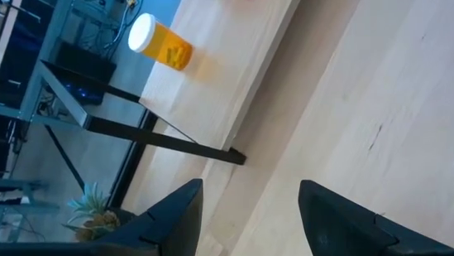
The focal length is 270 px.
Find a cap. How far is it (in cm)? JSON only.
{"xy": [143, 28], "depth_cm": 31.3}
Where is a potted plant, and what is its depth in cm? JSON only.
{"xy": [104, 219], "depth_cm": 35.6}
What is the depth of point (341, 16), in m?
0.268
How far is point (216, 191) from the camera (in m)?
0.335
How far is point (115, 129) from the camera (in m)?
0.194
